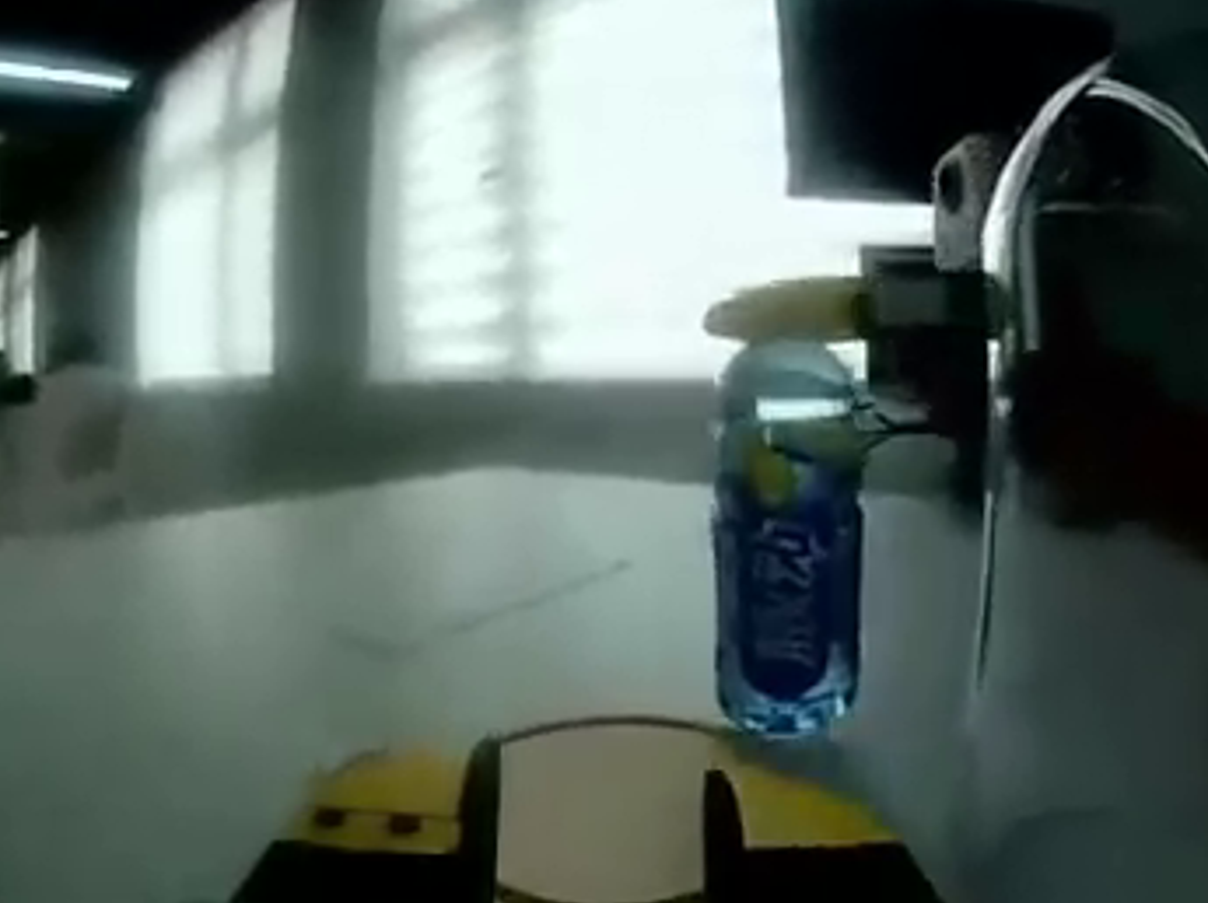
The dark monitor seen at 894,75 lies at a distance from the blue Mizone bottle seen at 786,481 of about 97 centimeters.
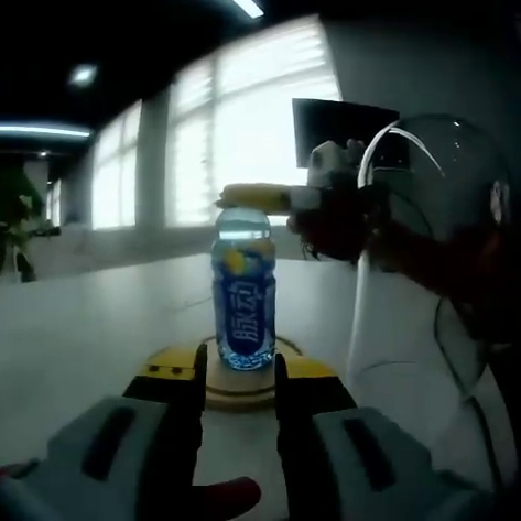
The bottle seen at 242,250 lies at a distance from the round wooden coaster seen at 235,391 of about 15 centimeters.
